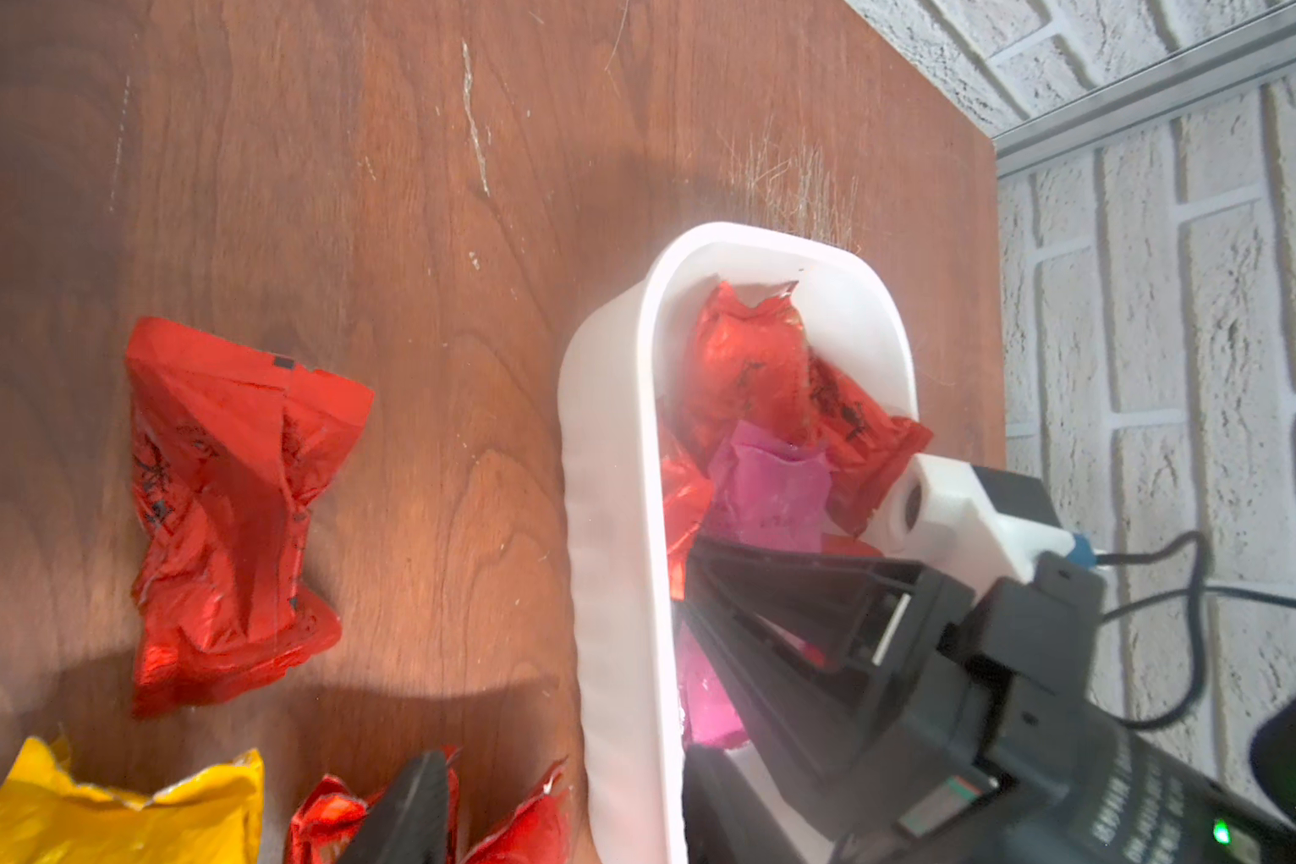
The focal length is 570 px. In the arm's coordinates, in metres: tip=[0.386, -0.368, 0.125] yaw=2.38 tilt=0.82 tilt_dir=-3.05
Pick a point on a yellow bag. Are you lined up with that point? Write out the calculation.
Yellow bag: at (83, 861)
Spot straight below the gripper: (378, 649)
Gap right in the image: about -0.069 m
Gap up in the image: about -0.027 m
Image right, in the arm's axes = (cos(yaw), sin(yaw)) = (cos(2.38), sin(2.38)) = (-0.724, 0.690)
Image up, in the arm's axes = (-sin(yaw), cos(yaw)) = (-0.690, -0.724)
Move = gap right * image right + gap up * image up = -0.069 * (-0.724, 0.690) + (-0.027) * (-0.690, -0.724) = (0.069, -0.028) m
New position = tip + move = (0.386, -0.368) + (0.069, -0.028) = (0.455, -0.396) m
Length of the move = sqrt(0.069^2 + (-0.028)^2) = 0.074 m
Lined up (within 0.02 m)? 0.074 >= 0.02, so no
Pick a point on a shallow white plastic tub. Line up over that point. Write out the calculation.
Shallow white plastic tub: at (635, 646)
Spot straight below the gripper: (378, 649)
Gap right in the image: about 0.064 m
Gap up in the image: about 0.001 m
Image right, in the arm's axes = (cos(yaw), sin(yaw)) = (cos(2.38), sin(2.38)) = (-0.724, 0.690)
Image up, in the arm's axes = (-sin(yaw), cos(yaw)) = (-0.690, -0.724)
Move = gap right * image right + gap up * image up = 0.064 * (-0.724, 0.690) + 0.001 * (-0.690, -0.724) = (-0.047, 0.043) m
New position = tip + move = (0.386, -0.368) + (-0.047, 0.043) = (0.339, -0.325) m
Length of the move = sqrt((-0.047)^2 + 0.043^2) = 0.064 m
Lined up before the move (within 0.02 m)? 0.064 >= 0.02, so no
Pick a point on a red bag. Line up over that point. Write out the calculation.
Red bag: at (246, 427)
Spot straight below the gripper: (378, 649)
Gap right in the image: about -0.044 m
Gap up in the image: about 0.059 m
Image right, in the arm's axes = (cos(yaw), sin(yaw)) = (cos(2.38), sin(2.38)) = (-0.724, 0.690)
Image up, in the arm's axes = (-sin(yaw), cos(yaw)) = (-0.690, -0.724)
Move = gap right * image right + gap up * image up = -0.044 * (-0.724, 0.690) + 0.059 * (-0.690, -0.724) = (-0.009, -0.073) m
New position = tip + move = (0.386, -0.368) + (-0.009, -0.073) = (0.377, -0.441) m
Length of the move = sqrt((-0.009)^2 + (-0.073)^2) = 0.074 m
Lined up before the move (within 0.02 m)? 0.074 >= 0.02, so no
